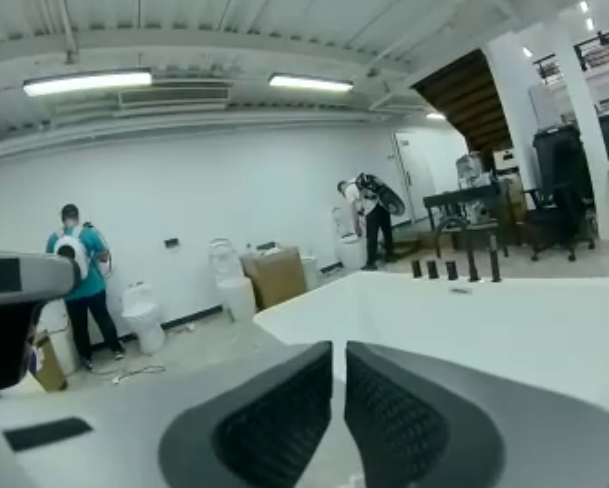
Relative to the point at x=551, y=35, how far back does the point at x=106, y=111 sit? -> approximately 104 centimeters
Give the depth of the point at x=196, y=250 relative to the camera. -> approximately 382 centimeters
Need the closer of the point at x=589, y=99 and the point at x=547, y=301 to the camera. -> the point at x=547, y=301
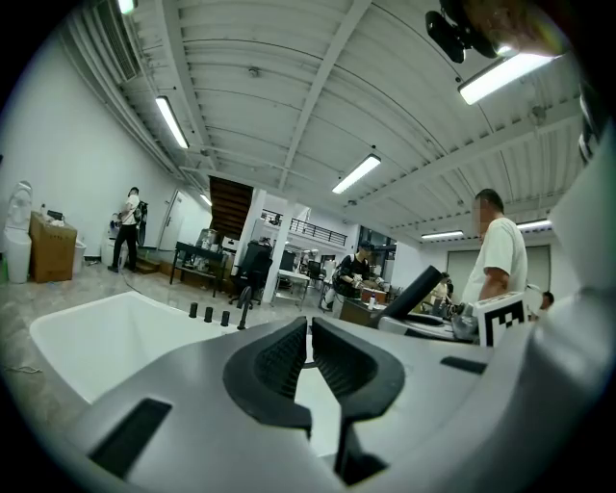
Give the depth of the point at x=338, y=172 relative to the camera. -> approximately 275 centimeters
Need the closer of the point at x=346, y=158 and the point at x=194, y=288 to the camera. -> the point at x=346, y=158
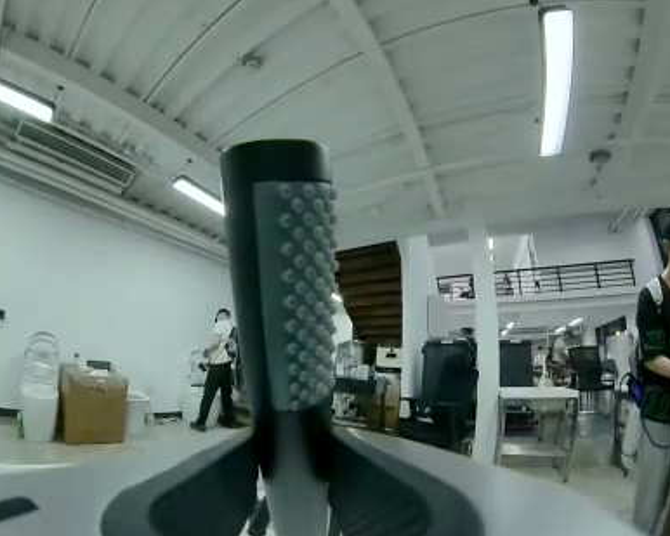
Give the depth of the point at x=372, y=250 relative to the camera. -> approximately 433 centimeters
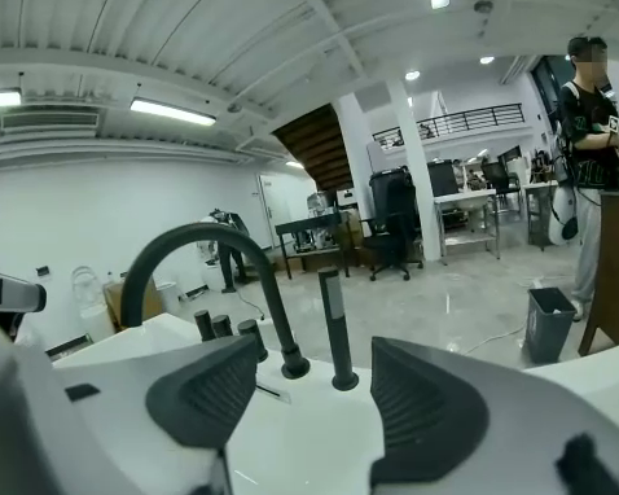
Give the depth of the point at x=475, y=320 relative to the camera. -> approximately 107 centimeters
